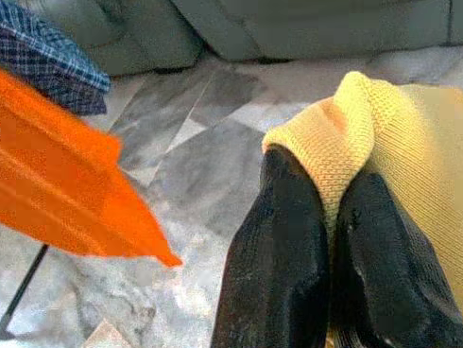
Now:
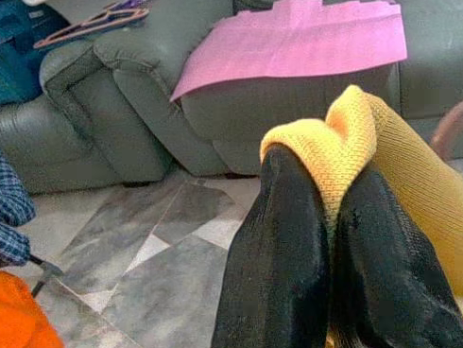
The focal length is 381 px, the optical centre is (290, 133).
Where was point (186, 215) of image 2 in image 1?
[221, 99]
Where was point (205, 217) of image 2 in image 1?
[239, 102]
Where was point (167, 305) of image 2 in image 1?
[208, 181]
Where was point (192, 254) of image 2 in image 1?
[228, 136]
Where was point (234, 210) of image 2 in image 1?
[267, 95]
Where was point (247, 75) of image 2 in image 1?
out of view
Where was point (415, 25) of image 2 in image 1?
out of view
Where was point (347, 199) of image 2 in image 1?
on the gripper
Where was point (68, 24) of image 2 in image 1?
out of view
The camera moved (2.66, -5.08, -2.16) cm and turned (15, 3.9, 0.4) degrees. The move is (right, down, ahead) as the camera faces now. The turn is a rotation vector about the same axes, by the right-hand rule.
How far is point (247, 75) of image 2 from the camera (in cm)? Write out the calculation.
Match in image 1: out of view, so can't triangulate
Depth by eye ≈ 91.2 cm
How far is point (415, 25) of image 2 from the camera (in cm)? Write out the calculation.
Match in image 1: out of view, so can't triangulate
Depth by eye ≈ 91.9 cm
